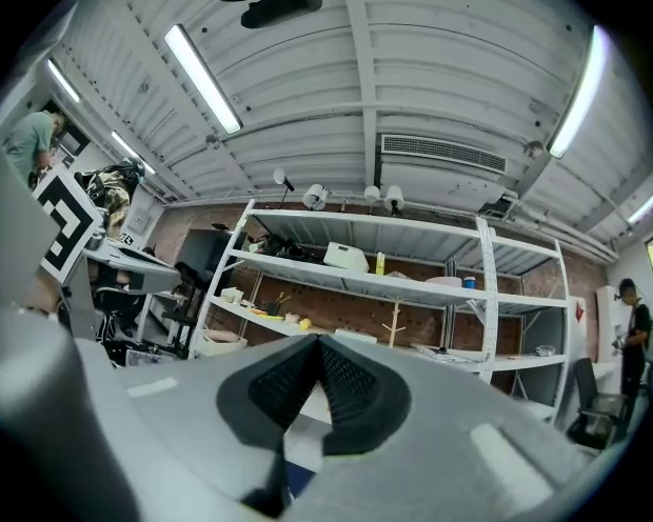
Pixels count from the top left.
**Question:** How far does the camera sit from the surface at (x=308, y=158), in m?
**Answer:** Somewhere near 1.78 m.

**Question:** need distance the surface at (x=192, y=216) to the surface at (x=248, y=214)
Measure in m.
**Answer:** My estimate is 2.54 m.

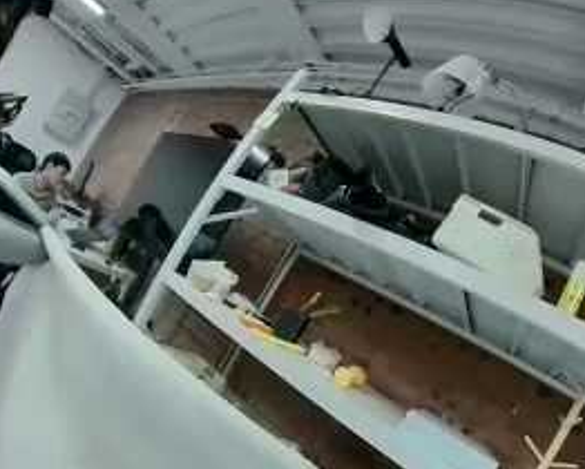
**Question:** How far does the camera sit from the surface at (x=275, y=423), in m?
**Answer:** Somewhere near 1.43 m.

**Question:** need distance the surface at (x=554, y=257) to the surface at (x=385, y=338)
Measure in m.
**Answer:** My estimate is 0.78 m.

